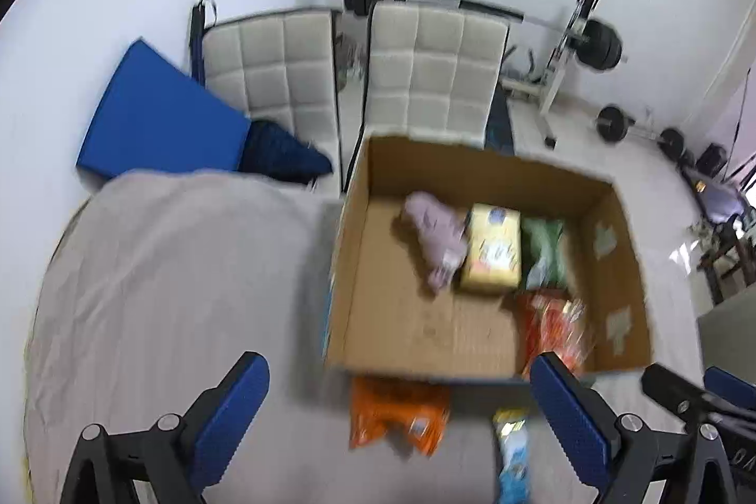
Q1. Which is closer to where the photo was taken from, the red snack packet near column 553, row 328 or the blue-and-gold bar packet near column 512, row 475? Tell me briefly.
A1. Should be the blue-and-gold bar packet.

Q2. Give the depth of the orange packet near column 396, row 415 relative to the camera. Tell me briefly.
A2. Depth: 11.0 inches.

Q3. wondering how long the yellow tissue pack is
Tell me briefly.
A3. Roughly 4.2 inches at its longest.

Q4. The lilac cloth is how far from the camera? Tell me briefly.
A4. Maybe 14.4 inches.

Q5. Let me know the depth of the green packet near column 542, row 239. Answer in a sentence.
A5. It's about 14.6 inches away.

